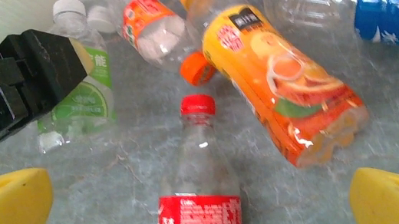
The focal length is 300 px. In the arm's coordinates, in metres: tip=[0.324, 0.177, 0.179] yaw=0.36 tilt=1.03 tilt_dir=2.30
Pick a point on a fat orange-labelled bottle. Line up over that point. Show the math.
Fat orange-labelled bottle: pixel (281, 79)
Spot straight below the gripper: (316, 205)
Error right in the picture ≈ 0.003 m
Error up in the picture ≈ 0.075 m
Picture right, in the arm's axes = (cos(yaw), sin(yaw)) = (cos(0.36), sin(0.36)) = (0.936, 0.352)
Picture up, in the arm's axes = (-sin(yaw), cos(yaw)) = (-0.352, 0.936)
Move = error right × picture right + error up × picture up = 0.003 × (0.936, 0.352) + 0.075 × (-0.352, 0.936) = (-0.024, 0.071) m
New position = tip + move = (0.324, 0.177) + (-0.024, 0.071) = (0.300, 0.248) m
Length of the move = √((-0.024)² + 0.071²) = 0.075 m
Lined up to begin with (within 0.02 m)? 0.075 ≥ 0.02, so no
